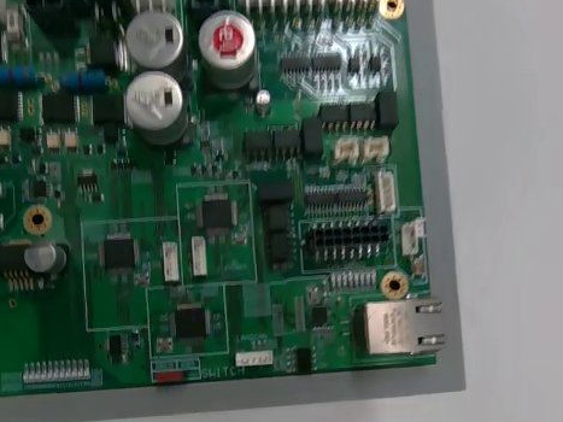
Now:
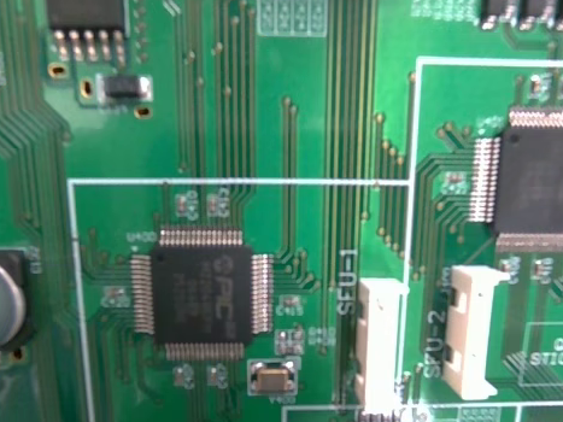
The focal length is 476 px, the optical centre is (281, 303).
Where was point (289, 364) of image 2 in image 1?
[147, 274]
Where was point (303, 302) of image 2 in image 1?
[149, 253]
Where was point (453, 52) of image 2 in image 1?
[186, 182]
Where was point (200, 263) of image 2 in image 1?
[118, 243]
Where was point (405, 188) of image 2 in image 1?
[177, 219]
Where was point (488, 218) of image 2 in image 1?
[202, 225]
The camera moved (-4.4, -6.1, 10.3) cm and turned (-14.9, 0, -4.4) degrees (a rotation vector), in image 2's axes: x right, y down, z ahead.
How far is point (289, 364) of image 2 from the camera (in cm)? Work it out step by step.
Match in image 1: (147, 274)
Lens distortion: small
Corrected for the turn = (147, 274) rotated by (14.9, 0, 4.4) degrees = (147, 134)
Shift in y = 134 − 364 = -230 px
Pixels from centre = 134 − 303 = -169 px
Depth = (focal length × move down − pixels from centre × move ahead) ÷ shift = (476 × (-6.1) − (-169) × 10.3) ÷ (-230) = (-2903.6 − (-1740.7)) ÷ (-230) = -1162.9 ÷ (-230) = 5.1 cm
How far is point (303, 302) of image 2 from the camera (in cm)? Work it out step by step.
Match in image 1: (149, 253)
Lens distortion: small
Corrected for the turn = (149, 253) rotated by (14.9, 0, 4.4) degrees = (150, 110)
Shift in y = 110 − 302 = -192 px
Pixels from centre = 110 − 303 = -193 px
Depth = (focal length × move down − pixels from centre × move ahead) ÷ shift = (476 × (-6.1) − (-193) × 10.3) ÷ (-192) = (-2903.6 − (-1987.9)) ÷ (-192) = -915.7 ÷ (-192) = 4.8 cm
